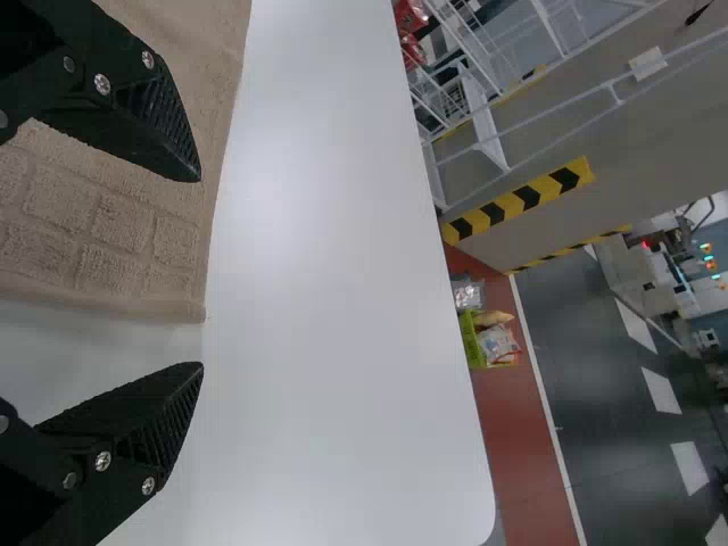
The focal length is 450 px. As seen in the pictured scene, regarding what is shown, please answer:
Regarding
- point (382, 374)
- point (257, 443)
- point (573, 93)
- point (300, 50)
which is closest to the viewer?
point (257, 443)

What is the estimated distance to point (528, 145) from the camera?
225.6 centimetres

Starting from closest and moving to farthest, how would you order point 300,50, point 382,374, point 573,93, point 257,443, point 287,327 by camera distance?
point 257,443, point 287,327, point 382,374, point 300,50, point 573,93

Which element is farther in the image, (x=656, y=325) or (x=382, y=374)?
(x=656, y=325)

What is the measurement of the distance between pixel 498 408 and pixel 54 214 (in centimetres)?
229.9

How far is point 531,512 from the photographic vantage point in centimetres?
211.7

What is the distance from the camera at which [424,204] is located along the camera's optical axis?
0.502m

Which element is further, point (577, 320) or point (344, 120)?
point (577, 320)

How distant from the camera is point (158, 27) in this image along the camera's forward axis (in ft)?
0.973

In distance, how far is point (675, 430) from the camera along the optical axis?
18.845 feet

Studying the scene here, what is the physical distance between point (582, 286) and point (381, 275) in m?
4.954

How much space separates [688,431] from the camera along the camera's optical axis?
6465 millimetres

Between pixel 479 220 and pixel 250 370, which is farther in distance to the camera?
pixel 479 220

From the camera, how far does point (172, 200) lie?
0.251m

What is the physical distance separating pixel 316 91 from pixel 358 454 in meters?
0.320

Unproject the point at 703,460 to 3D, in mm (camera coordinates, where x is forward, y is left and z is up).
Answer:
(6524, -4909, -2798)

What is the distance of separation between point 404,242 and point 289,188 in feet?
0.462

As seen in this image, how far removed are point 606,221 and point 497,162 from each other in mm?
810

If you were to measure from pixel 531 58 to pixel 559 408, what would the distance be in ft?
6.980

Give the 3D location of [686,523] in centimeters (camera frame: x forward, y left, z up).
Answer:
(437.4, -311.8, -250.1)

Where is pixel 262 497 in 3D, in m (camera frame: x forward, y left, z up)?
(0.225, 0.054, -0.115)

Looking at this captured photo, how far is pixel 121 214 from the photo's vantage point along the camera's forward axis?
8.84 inches

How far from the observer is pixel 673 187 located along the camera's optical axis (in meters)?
2.212
